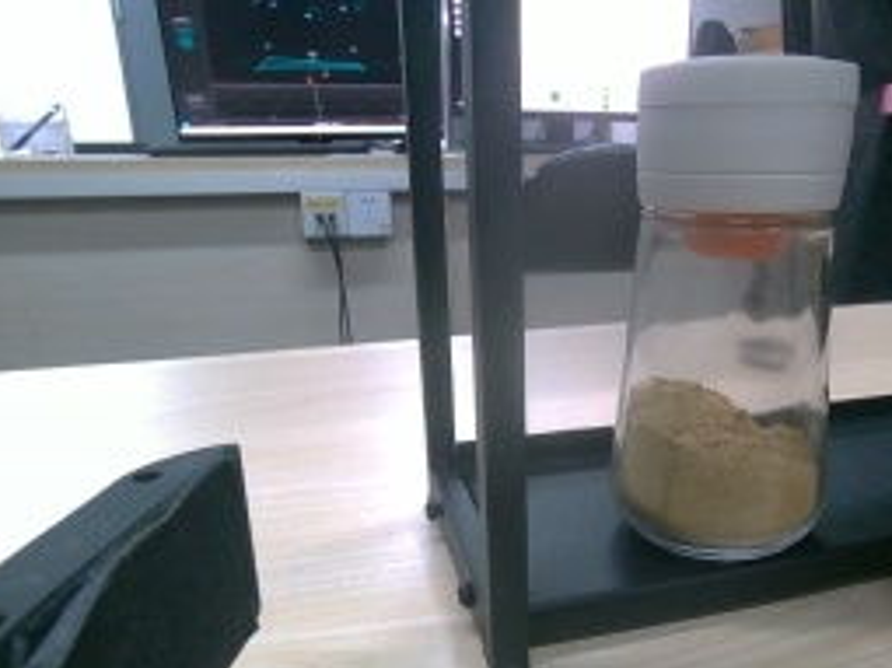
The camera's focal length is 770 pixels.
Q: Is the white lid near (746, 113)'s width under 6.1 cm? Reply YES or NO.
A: YES
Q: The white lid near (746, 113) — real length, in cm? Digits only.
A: 5.4
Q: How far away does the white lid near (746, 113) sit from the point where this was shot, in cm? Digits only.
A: 18.2
